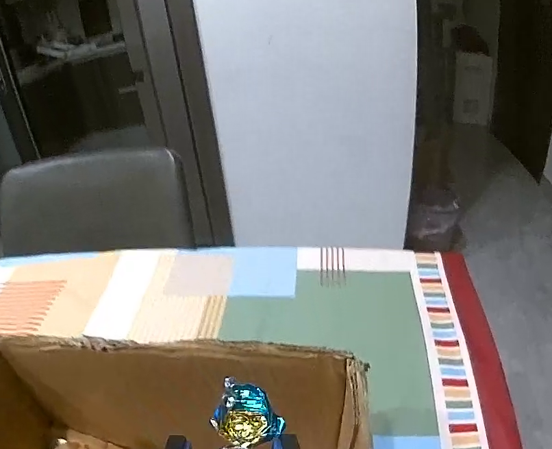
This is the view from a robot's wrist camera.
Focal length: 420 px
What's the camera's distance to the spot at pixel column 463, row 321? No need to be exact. 41 centimetres
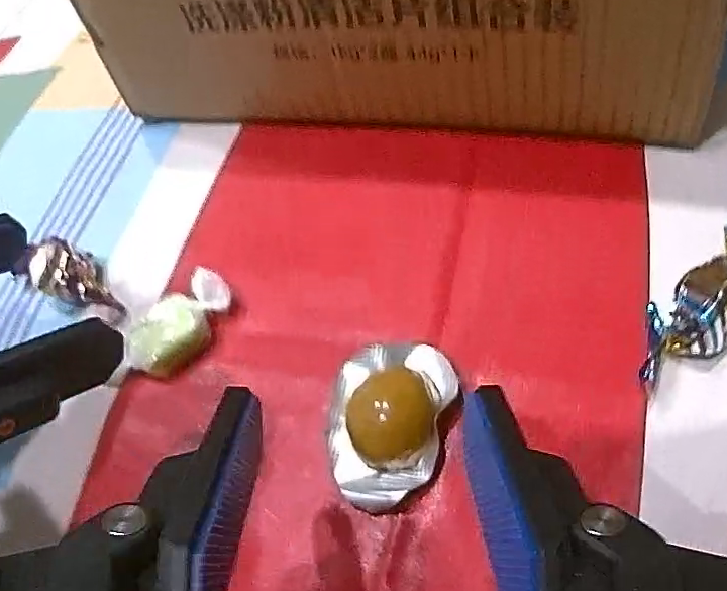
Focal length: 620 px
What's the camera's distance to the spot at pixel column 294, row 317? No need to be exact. 19 centimetres
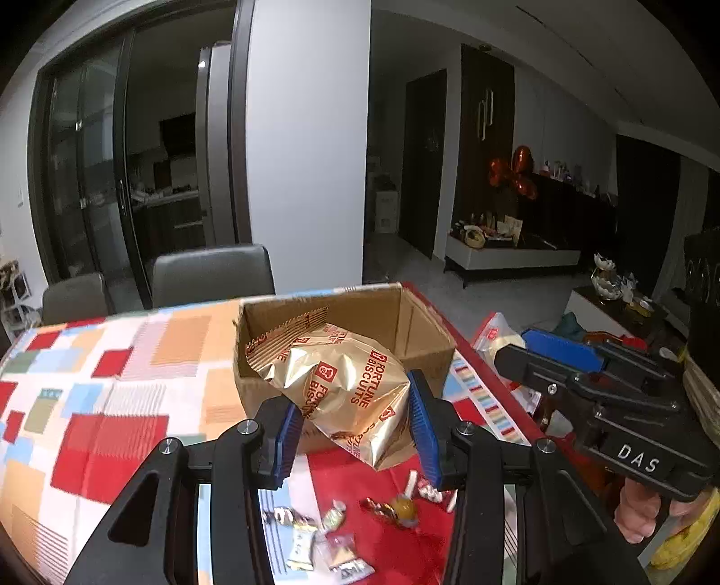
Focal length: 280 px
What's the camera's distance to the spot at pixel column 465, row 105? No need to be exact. 182 centimetres
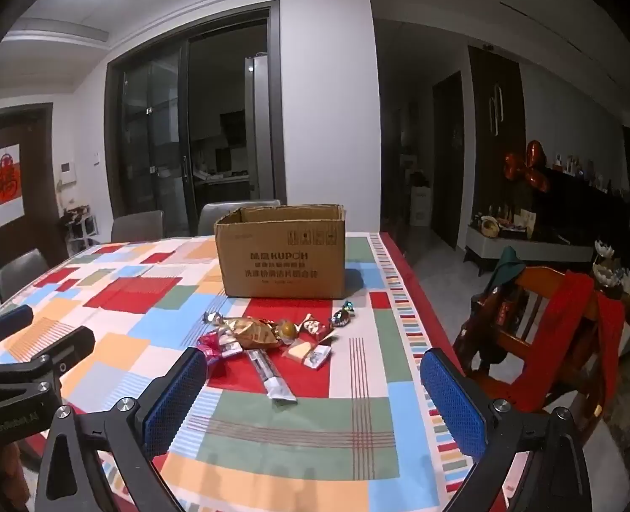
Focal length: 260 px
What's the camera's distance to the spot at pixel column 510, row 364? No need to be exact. 107 centimetres
